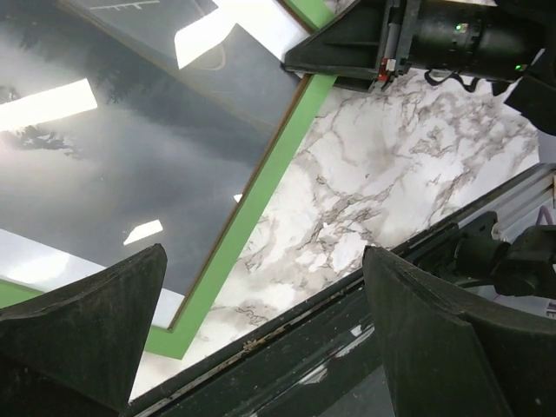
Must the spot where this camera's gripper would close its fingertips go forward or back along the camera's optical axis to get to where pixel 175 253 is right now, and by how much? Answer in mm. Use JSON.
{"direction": "forward", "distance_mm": 139}

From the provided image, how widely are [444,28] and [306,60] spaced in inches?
4.53

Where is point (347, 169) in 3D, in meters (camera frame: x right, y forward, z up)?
(0.079, 0.395, 0.050)

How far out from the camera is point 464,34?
27.4 centimetres

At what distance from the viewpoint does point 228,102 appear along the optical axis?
0.949 feet

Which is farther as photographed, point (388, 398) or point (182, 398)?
point (388, 398)

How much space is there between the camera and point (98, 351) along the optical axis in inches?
3.65

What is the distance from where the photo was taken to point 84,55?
0.236 m

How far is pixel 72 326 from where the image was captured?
81mm

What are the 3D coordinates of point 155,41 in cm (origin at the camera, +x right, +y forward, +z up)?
(-9.3, 25.3, 12.8)

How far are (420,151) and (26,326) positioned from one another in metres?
0.466

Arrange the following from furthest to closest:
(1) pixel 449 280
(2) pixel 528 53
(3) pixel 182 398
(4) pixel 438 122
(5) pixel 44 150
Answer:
1. (1) pixel 449 280
2. (4) pixel 438 122
3. (3) pixel 182 398
4. (2) pixel 528 53
5. (5) pixel 44 150

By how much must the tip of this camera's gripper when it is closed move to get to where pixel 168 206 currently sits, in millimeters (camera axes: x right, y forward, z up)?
(-85, 129, 24)

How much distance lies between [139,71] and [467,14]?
264 millimetres

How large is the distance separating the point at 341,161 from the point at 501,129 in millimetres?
339

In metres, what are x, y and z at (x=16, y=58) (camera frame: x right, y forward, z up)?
(-0.173, 0.220, 0.101)

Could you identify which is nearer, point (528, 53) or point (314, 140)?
point (528, 53)

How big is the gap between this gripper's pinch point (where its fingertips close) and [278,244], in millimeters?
212

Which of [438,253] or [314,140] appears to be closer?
[314,140]

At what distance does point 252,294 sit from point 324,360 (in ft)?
0.453

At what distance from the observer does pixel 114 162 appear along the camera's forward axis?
258mm

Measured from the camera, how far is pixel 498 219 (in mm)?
568

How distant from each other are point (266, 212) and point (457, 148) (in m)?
0.324

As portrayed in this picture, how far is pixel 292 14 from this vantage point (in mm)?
305

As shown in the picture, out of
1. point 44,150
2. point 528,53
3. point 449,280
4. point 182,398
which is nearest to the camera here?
point 44,150

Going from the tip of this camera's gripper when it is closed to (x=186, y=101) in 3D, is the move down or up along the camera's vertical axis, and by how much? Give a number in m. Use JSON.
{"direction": "up", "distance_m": 0.108}

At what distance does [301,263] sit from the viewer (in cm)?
37.8
